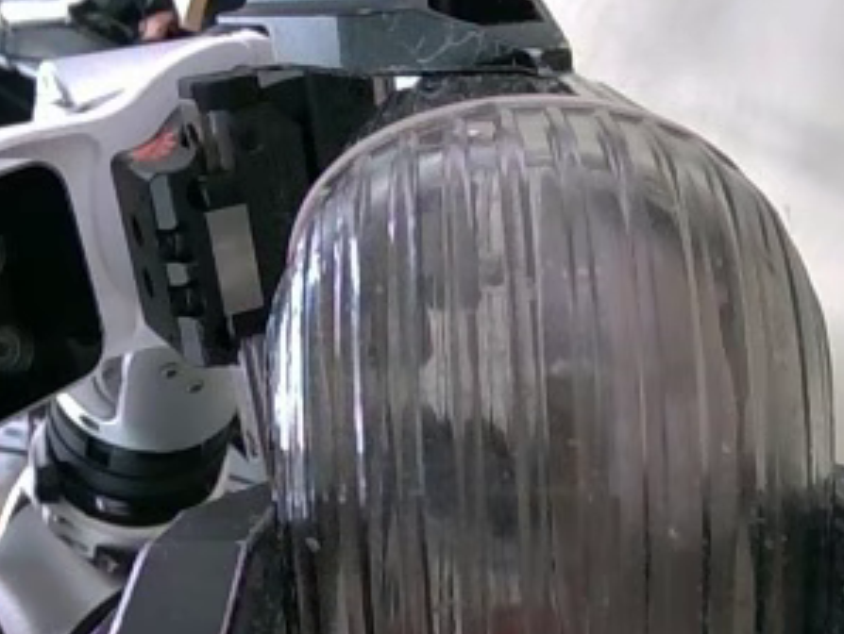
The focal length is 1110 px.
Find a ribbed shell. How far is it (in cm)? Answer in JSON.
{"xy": [545, 468], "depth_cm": 7.7}
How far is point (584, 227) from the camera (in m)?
0.080
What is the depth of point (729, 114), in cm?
27.7
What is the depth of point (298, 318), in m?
0.085
